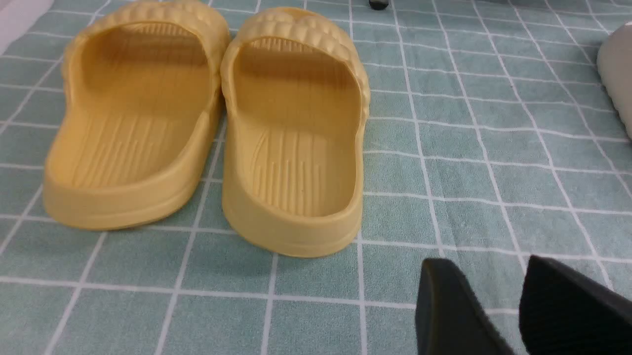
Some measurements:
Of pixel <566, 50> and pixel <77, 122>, pixel <566, 50> is lower.
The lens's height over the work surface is 21cm.
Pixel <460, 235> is 0cm above the work surface.
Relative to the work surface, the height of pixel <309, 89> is 2cm.
